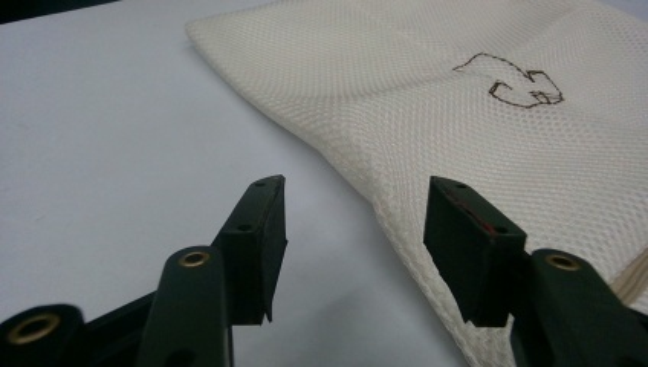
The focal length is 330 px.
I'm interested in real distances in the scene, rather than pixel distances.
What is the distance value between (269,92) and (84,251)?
0.13m

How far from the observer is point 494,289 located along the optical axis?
0.07 meters

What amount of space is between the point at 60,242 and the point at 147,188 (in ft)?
0.14

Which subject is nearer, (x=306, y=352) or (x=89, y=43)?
(x=306, y=352)

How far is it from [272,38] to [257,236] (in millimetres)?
220

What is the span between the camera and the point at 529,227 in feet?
0.51

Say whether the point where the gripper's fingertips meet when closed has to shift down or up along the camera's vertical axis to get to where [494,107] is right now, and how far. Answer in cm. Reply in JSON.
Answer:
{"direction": "up", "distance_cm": 5.5}

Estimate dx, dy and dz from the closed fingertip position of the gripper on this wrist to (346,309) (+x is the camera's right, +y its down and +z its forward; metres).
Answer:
(-0.001, 0.044, 0.021)

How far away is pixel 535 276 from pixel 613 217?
132mm

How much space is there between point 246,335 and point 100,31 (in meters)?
0.28

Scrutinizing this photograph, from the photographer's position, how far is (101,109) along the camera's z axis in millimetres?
207

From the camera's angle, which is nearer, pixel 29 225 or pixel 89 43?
pixel 29 225

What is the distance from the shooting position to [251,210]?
81 millimetres

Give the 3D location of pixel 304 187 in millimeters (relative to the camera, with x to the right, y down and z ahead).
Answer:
(-10, 2, 171)

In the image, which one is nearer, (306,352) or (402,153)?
(306,352)

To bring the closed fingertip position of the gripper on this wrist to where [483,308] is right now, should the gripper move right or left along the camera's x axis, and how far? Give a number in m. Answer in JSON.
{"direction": "right", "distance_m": 0.027}

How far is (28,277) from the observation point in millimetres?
142

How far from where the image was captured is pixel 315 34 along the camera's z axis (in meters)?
0.26

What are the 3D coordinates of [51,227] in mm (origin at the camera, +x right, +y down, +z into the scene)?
(-130, 21, 156)

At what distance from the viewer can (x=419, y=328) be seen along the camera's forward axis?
0.429ft

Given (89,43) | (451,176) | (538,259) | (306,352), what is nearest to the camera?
(538,259)

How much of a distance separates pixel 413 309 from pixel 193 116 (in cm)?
16.4

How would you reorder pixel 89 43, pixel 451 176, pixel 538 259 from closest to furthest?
1. pixel 538 259
2. pixel 451 176
3. pixel 89 43

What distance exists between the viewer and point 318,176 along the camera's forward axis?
175mm

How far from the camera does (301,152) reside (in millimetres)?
187

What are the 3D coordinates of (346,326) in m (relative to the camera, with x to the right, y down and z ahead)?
(0.009, 0.056, 0.131)

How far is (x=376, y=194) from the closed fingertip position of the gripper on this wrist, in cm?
4.6
